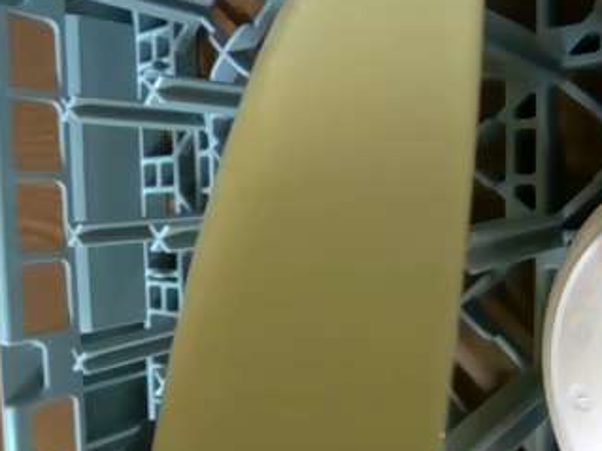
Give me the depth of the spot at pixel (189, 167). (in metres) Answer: approximately 0.316 metres
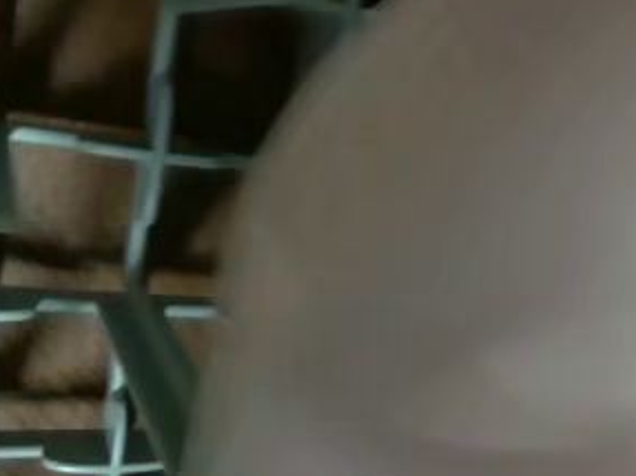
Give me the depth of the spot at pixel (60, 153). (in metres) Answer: approximately 0.154 metres
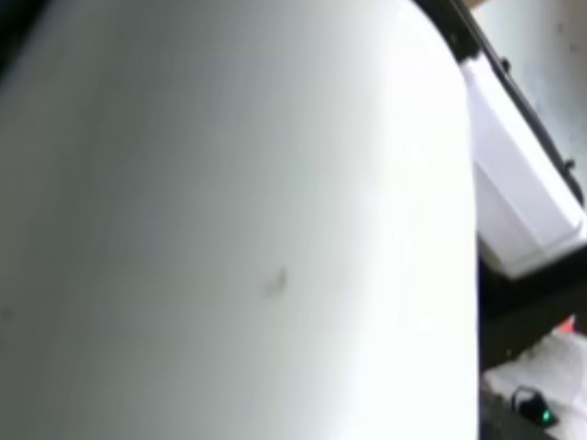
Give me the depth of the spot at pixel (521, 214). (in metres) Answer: approximately 0.391 metres
